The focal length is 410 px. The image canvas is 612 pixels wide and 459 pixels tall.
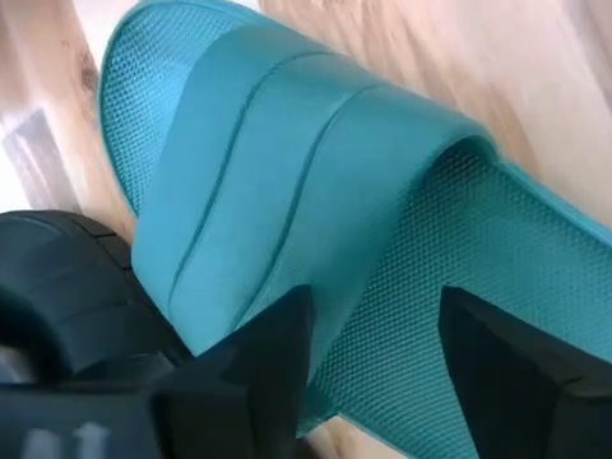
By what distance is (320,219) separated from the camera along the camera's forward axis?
105 mm

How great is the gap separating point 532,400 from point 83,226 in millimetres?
197

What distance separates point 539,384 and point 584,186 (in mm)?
91

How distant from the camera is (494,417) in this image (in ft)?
0.238

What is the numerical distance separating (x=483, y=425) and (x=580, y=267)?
6.7 centimetres

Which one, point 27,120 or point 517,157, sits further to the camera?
point 27,120

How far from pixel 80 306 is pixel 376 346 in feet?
0.386

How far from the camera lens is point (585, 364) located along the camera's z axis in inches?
2.35

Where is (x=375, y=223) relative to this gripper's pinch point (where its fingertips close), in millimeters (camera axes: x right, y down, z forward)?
(-2, -22, -8)

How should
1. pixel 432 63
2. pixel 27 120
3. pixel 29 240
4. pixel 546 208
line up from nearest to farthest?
pixel 546 208 → pixel 432 63 → pixel 29 240 → pixel 27 120

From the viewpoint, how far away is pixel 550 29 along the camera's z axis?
0.122 m

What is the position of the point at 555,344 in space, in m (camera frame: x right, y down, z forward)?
(0.042, 0.020, 0.066)

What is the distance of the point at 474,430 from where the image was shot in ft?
0.266

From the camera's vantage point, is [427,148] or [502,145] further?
[502,145]

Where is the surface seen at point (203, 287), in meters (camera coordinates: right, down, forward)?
(-0.031, 0.018, 0.130)

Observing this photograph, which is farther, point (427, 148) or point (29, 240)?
point (29, 240)

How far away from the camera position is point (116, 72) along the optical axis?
158 mm

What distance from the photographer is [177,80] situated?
148mm

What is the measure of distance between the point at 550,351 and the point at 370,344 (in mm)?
70

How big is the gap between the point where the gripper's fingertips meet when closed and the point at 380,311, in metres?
0.020

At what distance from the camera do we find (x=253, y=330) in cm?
7.8

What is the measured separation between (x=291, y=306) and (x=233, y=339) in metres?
0.019

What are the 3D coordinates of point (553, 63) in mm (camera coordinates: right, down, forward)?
(77, -52, 122)

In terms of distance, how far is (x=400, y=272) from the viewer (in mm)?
124

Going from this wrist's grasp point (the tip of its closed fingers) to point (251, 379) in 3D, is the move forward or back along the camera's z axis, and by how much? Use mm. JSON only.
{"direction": "back", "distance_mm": 48}

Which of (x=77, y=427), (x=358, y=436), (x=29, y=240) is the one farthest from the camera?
(x=29, y=240)

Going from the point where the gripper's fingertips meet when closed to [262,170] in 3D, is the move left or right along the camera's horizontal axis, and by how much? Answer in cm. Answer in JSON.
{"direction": "left", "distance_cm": 3.1}
